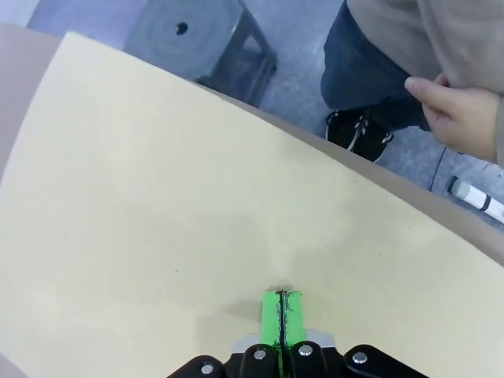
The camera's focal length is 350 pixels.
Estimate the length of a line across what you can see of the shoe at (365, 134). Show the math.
Actual size ≈ 20.0 cm
Edge pixels: (327, 116), (386, 144)
Size in the image = sqrt((386 - 327)^2 + (144 - 116)^2) = 65 px
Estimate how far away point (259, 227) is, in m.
0.15
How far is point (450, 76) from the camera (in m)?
0.25
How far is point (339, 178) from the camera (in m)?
0.14
